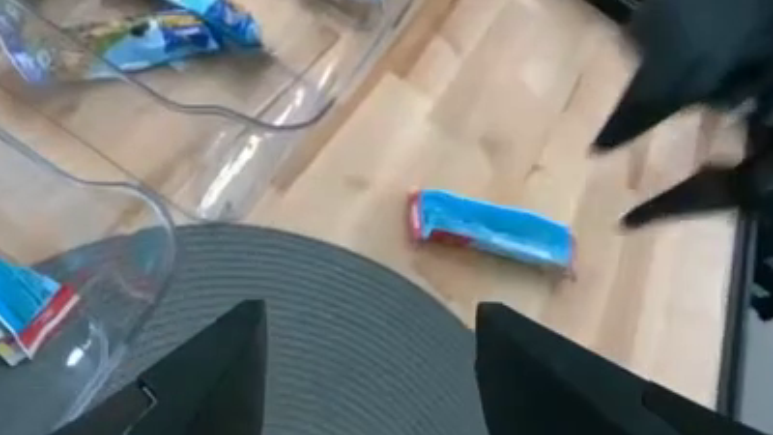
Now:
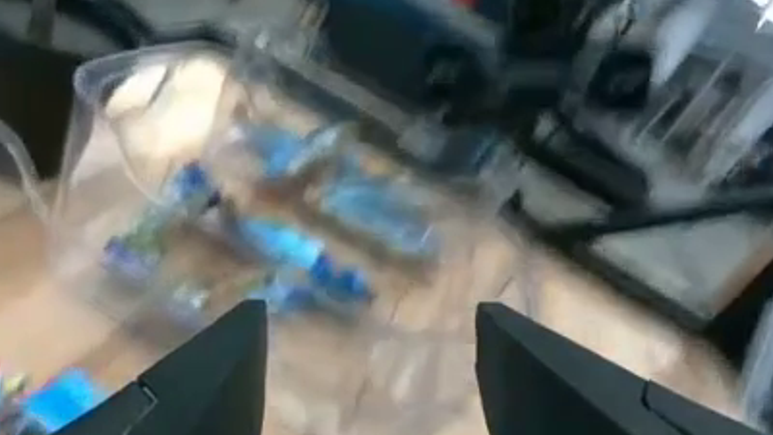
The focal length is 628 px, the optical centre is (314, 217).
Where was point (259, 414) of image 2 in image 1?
on the gripper
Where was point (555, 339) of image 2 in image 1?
on the gripper
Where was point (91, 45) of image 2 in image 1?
out of view
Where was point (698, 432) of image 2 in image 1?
on the gripper
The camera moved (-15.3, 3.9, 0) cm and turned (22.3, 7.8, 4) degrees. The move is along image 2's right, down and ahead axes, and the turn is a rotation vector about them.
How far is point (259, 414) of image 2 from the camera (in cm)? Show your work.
In image 1: it moves with the camera, so can't triangulate
Estimated depth ≈ 9.8 cm
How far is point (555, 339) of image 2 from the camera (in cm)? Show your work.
In image 1: it moves with the camera, so can't triangulate
Estimated depth ≈ 8.9 cm
